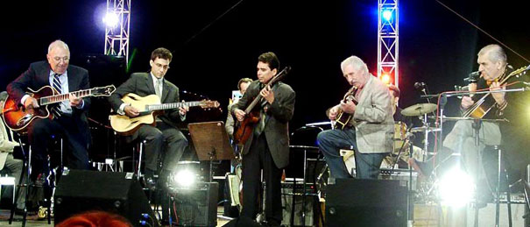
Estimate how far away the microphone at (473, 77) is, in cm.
555.9
